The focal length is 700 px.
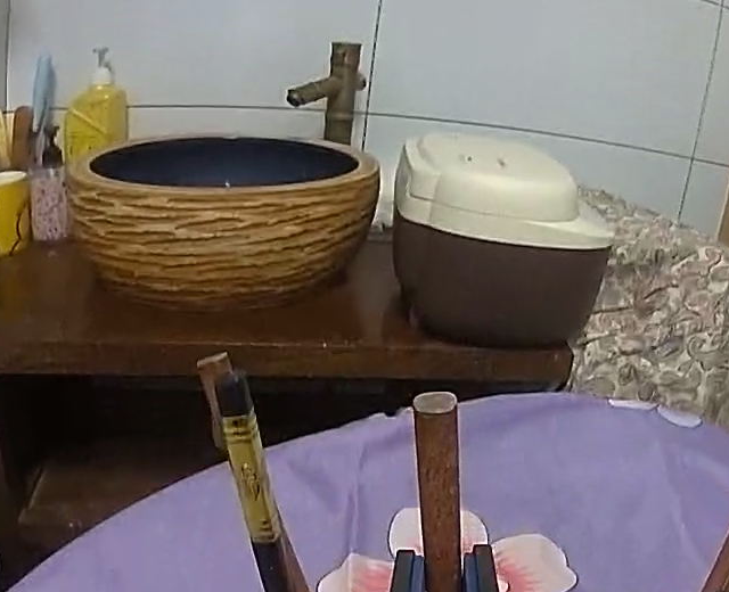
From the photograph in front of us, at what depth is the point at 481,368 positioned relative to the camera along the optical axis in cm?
71.8

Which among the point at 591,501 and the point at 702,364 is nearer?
the point at 591,501

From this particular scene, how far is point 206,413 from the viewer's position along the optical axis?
1.05 m

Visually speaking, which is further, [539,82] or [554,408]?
[539,82]

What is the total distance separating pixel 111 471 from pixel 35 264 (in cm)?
30.0

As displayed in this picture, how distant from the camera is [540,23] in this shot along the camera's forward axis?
1051 millimetres

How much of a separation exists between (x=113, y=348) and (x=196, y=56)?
540 mm

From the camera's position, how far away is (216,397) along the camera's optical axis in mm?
150

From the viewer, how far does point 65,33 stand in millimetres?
972

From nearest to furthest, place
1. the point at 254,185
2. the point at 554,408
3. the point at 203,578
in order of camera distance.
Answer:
the point at 203,578 < the point at 554,408 < the point at 254,185

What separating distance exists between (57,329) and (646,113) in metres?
0.98

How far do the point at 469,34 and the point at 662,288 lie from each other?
52.9 cm

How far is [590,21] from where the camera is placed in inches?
41.45

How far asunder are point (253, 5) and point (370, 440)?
767 millimetres

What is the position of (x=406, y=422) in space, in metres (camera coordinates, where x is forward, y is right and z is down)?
(0.507, 0.030, 0.093)

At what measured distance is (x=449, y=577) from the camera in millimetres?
109

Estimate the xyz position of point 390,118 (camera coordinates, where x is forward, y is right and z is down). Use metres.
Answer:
(1.088, 0.036, -0.282)

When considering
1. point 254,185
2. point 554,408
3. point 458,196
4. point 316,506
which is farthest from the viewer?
point 254,185

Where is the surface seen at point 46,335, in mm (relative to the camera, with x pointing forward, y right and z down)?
(680, -335, 32)

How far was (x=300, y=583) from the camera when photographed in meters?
0.17

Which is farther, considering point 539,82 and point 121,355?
point 539,82

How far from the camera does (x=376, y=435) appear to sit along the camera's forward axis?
0.50m

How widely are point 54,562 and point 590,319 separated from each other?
64.0cm
